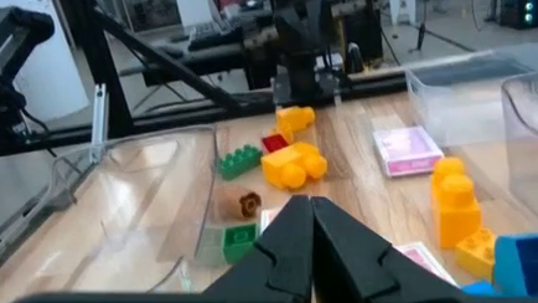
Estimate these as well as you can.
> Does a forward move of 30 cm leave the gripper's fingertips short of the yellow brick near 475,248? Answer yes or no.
no
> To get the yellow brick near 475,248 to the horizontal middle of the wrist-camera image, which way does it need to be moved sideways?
left
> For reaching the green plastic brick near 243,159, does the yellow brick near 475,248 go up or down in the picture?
up
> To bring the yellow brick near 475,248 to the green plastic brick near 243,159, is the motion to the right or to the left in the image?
left
